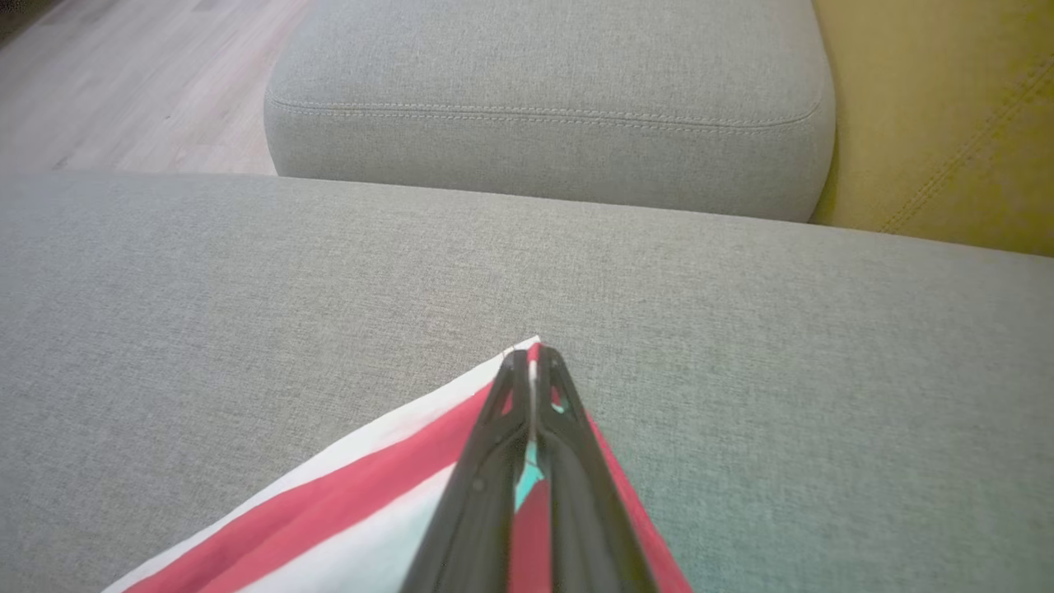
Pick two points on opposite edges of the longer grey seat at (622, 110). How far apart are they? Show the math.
Physical size ≈ 52.1 cm
Opposite edges: (265, 110), (833, 110)
Apparent size = 833 - 265 = 568 px
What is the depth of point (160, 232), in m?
0.260
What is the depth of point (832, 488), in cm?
14.9
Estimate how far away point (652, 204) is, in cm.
36.2
